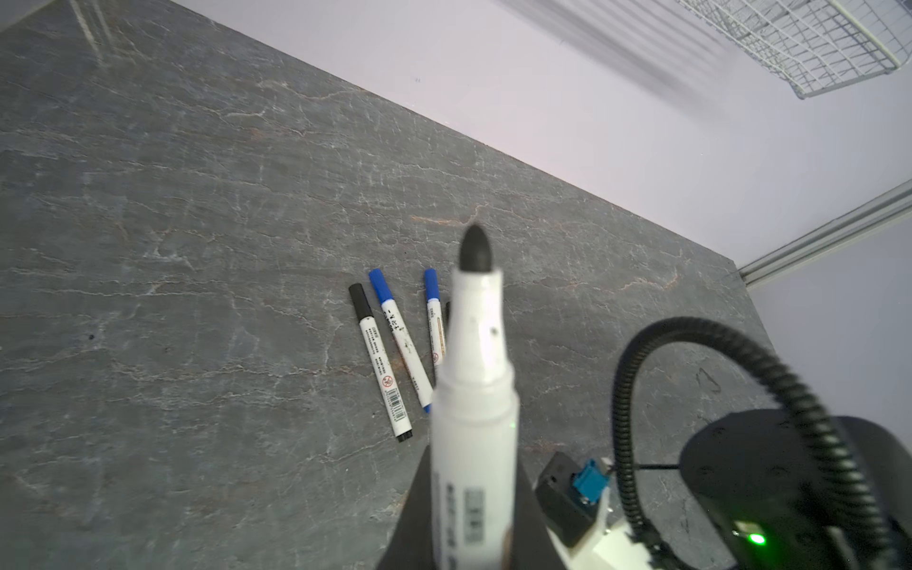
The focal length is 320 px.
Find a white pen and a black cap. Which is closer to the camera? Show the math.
White pen: at (397, 414), depth: about 26.4 cm
Black cap: at (359, 299), depth: about 30.0 cm
Depths: 26.4 < 30.0
Closer to the camera: white pen
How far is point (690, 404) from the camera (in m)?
0.427
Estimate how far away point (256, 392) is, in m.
0.243
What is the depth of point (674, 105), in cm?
46.3
